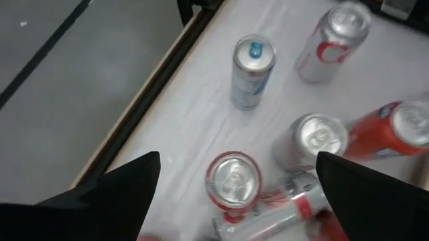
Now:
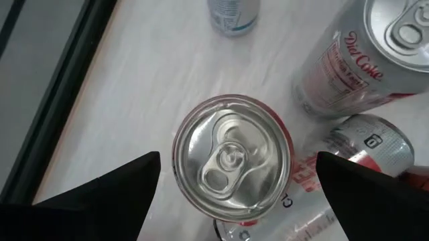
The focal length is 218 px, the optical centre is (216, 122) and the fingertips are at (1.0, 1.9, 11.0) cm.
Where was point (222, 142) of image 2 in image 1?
[231, 172]
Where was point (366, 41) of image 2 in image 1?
[299, 140]
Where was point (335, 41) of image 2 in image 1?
[290, 134]
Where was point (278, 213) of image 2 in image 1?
[250, 219]
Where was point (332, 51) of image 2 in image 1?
[289, 138]
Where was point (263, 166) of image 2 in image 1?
[247, 186]
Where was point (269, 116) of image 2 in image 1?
[253, 165]
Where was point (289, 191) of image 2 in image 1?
[259, 207]
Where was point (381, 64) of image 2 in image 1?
[304, 151]
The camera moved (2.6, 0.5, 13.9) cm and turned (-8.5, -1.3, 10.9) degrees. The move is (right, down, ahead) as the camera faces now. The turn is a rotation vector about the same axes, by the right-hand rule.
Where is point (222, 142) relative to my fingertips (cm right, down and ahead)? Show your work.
Same point in image 1: (231, 172)
Lens distortion: small, but there's too little parallax to triangulate reliably
Depth ≈ 10.1 cm
Right of the camera = (x - centre x) · depth / focal length = (222 - 216) · 10.1 / 218 = 0.3 cm
Down from the camera = (y - centre y) · depth / focal length = (142 - 122) · 10.1 / 218 = 0.9 cm
From the fingertips = (right, down, depth) - fingertips = (0.3, 0.9, 10.1) - (1.0, 1.9, 11.0) = (-0.7, -1.0, -0.9) cm
If I closed now, would that point be between the fingertips? maybe
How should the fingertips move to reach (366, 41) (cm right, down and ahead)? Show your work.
Same point in image 1: (299, 140)
Lens distortion: small
With the camera's turn undone = (299, 140) rotated by (8.5, 1.3, -10.9) degrees = (304, 91)
Parallax in x = 304 - 366 = -62 px
Pixels from centre = 304 - 216 = 88 px
Depth = (focal length · move right - pixels from centre · move ahead) / parallax = (218 · 2.6 - 88 · 13.9) / (-62) = (566.8 - 1223.2) / (-62) = -656.4 / (-62) = 10.6 cm
Right of the camera = (x - centre x) · depth / focal length = (366 - 216) · 10.6 / 218 = 7.3 cm
Down from the camera = (y - centre y) · depth / focal length = (41 - 122) · 10.6 / 218 = -3.9 cm
From the fingertips = (right, down, depth) - fingertips = (7.3, -3.9, 10.6) - (1.0, 1.9, 11.0) = (6.3, -5.8, -0.4) cm
If I closed now, would that point be between the fingertips? no
